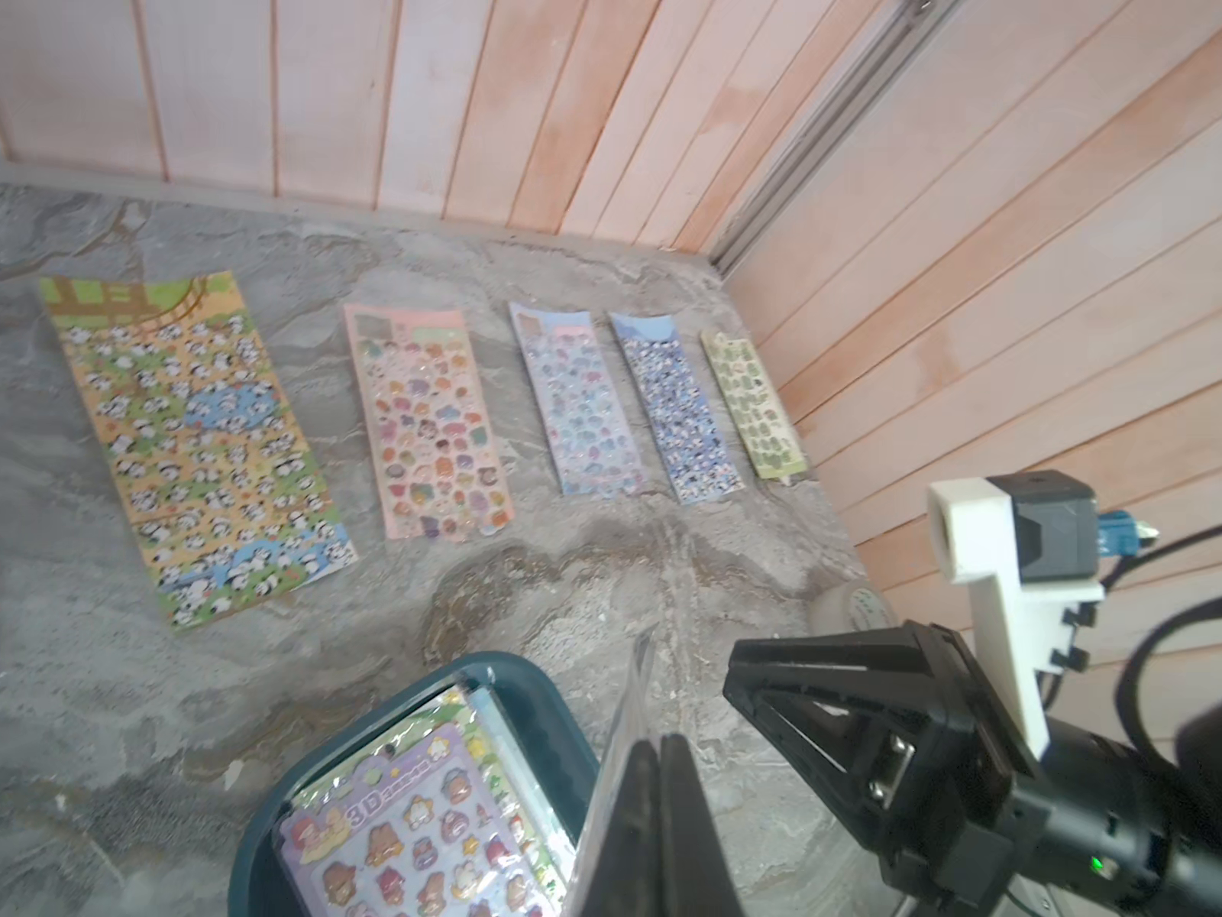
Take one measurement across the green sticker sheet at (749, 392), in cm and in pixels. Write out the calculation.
Physical size ≈ 19.0 cm
Edge pixels: (724, 335), (786, 477)
Size in the image = √((786 - 724)² + (477 - 335)²) = 155 px
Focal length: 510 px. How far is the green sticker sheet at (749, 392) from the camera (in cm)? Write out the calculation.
Distance = focal length · physical size / size in the image = 510 · 19.0 / 155 = 62.5 cm
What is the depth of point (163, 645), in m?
0.273
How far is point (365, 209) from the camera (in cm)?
47.4
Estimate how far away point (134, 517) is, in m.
0.283
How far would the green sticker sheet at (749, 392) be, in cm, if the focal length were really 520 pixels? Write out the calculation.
Distance = focal length · physical size / size in the image = 520 · 19.0 / 155 = 63.7 cm
